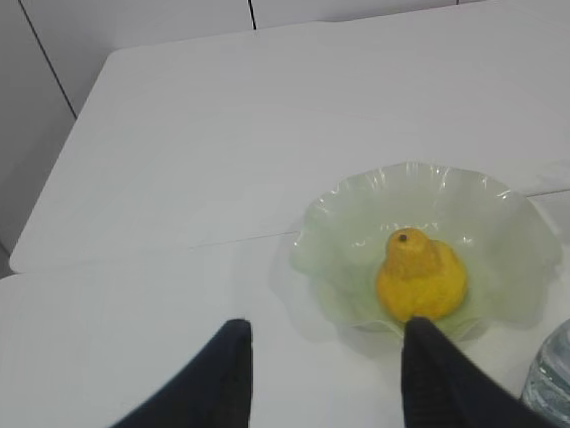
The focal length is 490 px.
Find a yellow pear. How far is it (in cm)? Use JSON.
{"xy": [421, 282], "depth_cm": 38.3}
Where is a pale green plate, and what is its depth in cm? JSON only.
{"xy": [510, 251], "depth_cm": 43.7}
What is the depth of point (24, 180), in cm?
111.8
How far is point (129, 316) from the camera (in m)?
0.460
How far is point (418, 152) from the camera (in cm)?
61.3
